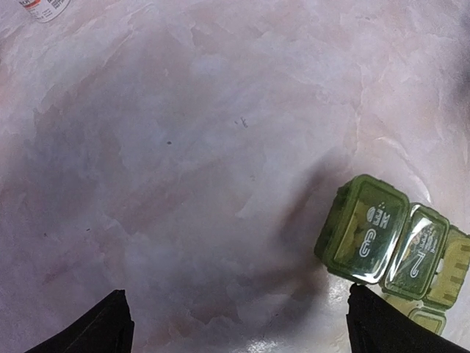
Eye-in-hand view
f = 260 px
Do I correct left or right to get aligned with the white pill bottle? Left
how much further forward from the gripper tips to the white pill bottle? 9.9cm
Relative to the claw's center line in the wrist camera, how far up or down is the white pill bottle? Up 13.9cm
